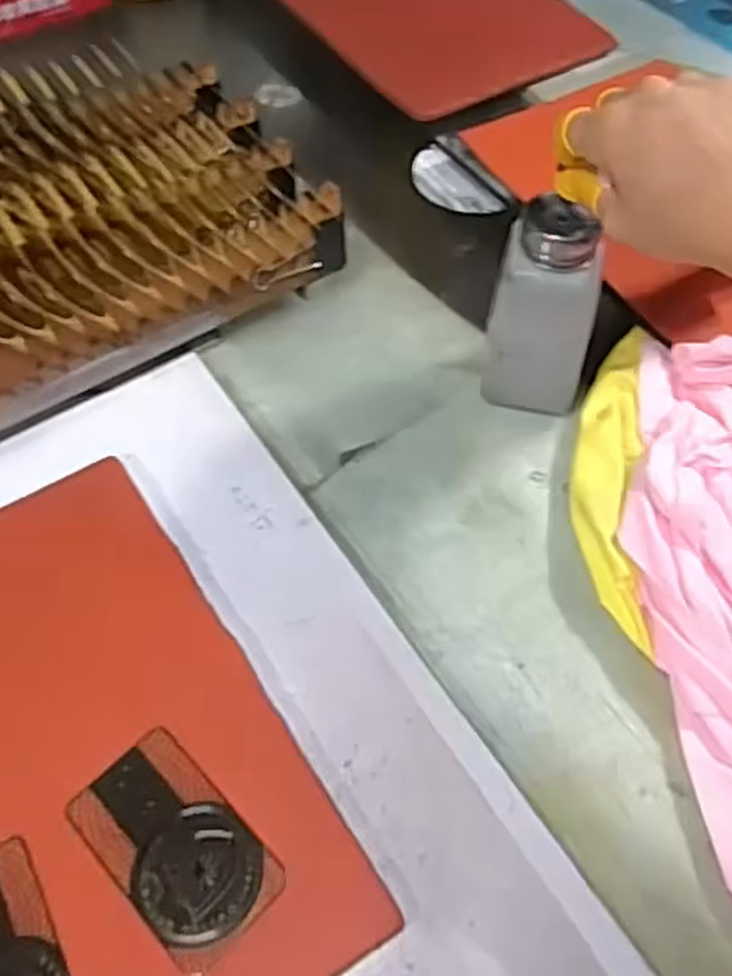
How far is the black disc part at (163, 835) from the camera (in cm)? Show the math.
Edges: (104, 769), (244, 932)
Physical size ≈ 8.8 cm
Size in pixels = √((244 − 104)² + (932 − 769)²) = 215 px
Focal length ≈ 890 px
Distance from the camera = focal length × physical size / size in pixels = 890 × 8.8 / 215 = 36.4 cm
